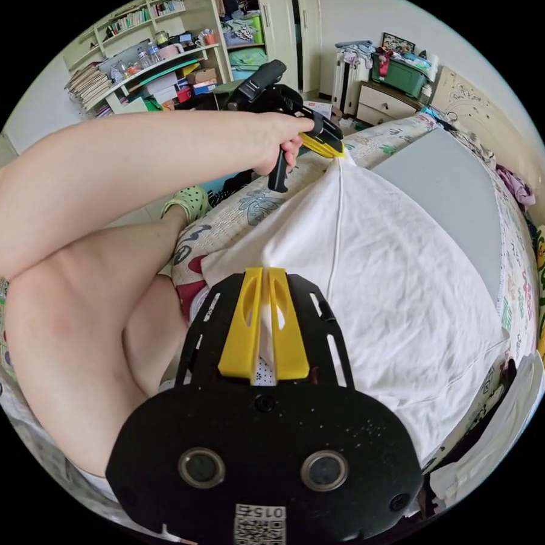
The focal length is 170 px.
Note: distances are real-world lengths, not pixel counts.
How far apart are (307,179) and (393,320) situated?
0.333 meters

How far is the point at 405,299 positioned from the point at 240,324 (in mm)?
255

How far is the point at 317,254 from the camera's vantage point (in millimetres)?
254

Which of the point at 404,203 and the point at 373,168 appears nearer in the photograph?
the point at 404,203

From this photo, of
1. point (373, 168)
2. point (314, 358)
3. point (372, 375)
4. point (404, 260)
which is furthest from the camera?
point (373, 168)

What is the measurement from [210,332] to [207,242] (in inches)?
10.30

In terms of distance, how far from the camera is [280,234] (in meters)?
0.263

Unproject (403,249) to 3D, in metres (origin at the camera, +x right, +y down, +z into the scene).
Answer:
(0.219, -0.038, 0.233)

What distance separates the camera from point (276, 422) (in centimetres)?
3.9

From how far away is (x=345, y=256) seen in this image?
0.246 meters

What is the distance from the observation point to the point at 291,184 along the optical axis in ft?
1.143

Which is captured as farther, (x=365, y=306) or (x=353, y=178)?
(x=353, y=178)

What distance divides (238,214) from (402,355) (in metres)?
0.375

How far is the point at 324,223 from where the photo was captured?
27.3 cm

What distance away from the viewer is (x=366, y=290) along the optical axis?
8.84 inches

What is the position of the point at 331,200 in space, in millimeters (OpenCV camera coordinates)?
(109, -134, 288)

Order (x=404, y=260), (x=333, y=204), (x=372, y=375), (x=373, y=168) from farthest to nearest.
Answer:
1. (x=373, y=168)
2. (x=333, y=204)
3. (x=404, y=260)
4. (x=372, y=375)

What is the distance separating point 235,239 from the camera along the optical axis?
0.988ft

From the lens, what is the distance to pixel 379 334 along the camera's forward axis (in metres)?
0.200

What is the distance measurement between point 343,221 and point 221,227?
22.8 cm

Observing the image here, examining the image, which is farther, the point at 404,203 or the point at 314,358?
the point at 404,203

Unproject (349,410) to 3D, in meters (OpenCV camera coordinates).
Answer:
(0.025, 0.045, 0.041)

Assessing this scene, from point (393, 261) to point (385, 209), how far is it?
0.107 metres
